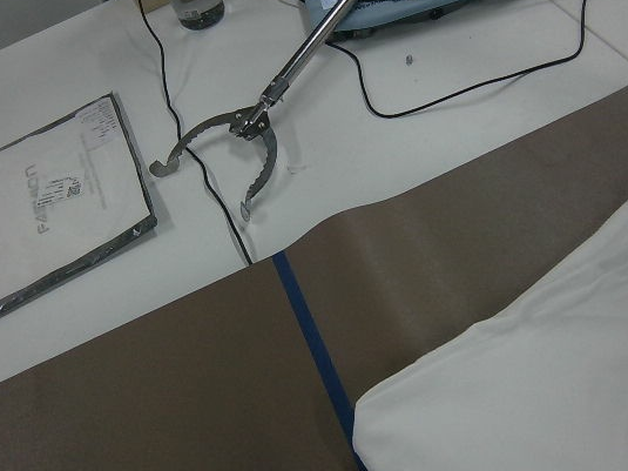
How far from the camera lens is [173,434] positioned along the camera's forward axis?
1.121 ft

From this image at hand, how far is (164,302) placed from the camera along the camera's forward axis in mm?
532

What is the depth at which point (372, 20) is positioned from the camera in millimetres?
655

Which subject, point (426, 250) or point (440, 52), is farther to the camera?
point (440, 52)

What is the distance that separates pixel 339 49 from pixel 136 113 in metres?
0.27

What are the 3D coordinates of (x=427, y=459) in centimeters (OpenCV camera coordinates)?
(6.2, 12.3, 29.6)

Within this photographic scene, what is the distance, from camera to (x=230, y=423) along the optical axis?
0.34 meters

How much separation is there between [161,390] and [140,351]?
36mm

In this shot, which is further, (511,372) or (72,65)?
(72,65)

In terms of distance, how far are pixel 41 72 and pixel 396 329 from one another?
723 mm

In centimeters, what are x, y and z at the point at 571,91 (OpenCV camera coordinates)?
(26.6, -14.9, 55.8)

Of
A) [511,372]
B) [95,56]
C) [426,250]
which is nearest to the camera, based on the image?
[511,372]

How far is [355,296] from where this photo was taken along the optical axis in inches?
14.29

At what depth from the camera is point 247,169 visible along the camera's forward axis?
604 mm

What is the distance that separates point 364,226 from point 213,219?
0.771 feet

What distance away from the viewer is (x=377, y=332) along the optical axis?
0.34 meters

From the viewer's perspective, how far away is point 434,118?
0.58 metres

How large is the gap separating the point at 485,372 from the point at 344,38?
0.50 m

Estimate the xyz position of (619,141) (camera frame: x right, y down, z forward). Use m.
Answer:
(0.215, -0.066, 0.379)

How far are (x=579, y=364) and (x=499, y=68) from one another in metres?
0.40

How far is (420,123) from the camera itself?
22.89 inches

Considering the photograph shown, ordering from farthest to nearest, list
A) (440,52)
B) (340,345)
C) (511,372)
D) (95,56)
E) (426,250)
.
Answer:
(95,56)
(440,52)
(426,250)
(340,345)
(511,372)

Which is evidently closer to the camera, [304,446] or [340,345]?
[304,446]
